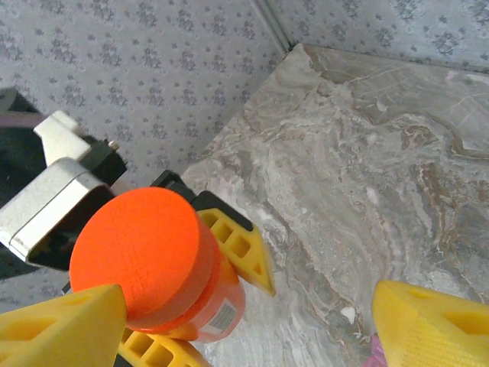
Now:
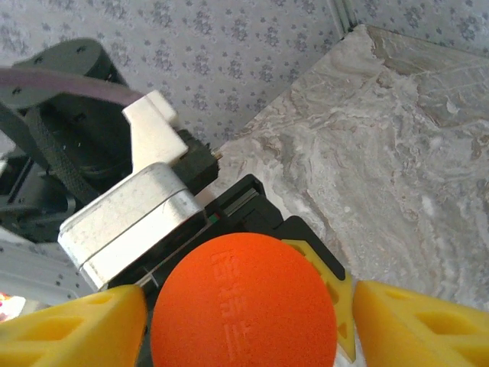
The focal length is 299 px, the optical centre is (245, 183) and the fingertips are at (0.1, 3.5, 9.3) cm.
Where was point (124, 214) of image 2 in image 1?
[39, 197]
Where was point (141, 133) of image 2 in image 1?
[51, 142]
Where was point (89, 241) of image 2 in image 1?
[12, 222]
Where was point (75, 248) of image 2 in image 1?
[2, 231]
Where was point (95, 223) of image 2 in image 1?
[16, 208]
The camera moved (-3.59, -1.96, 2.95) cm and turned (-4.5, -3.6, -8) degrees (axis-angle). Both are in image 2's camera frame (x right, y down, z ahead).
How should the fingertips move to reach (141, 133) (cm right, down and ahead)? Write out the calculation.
In image 1: (51, 142)
Lens distortion: small
Corrected for the turn = (51, 142) rotated by (4.5, 3.6, 8) degrees = (83, 95)
Parallax in x = 83 - 141 = -58 px
Pixels from centre = 83 - 245 = -162 px
Depth = (focal length × move right - pixels from centre × move ahead) / parallax = (299 × (-3.59) - (-162) × 2.95) / (-58) = (-1073.41 - (-477.9)) / (-58) = -595.51 / (-58) = 10.3 cm
Right of the camera = (x - centre x) × depth / focal length = (141 - 245) × 10.3 / 299 = -3.6 cm
Down from the camera = (y - centre y) × depth / focal length = (133 - 183) × 10.3 / 299 = -1.7 cm
From the fingertips = (right, down, depth) - fingertips = (-3.6, -1.7, 10.3) - (0.1, 3.5, 9.3) = (-3.7, -5.2, 1.0) cm
Between the fingers? no
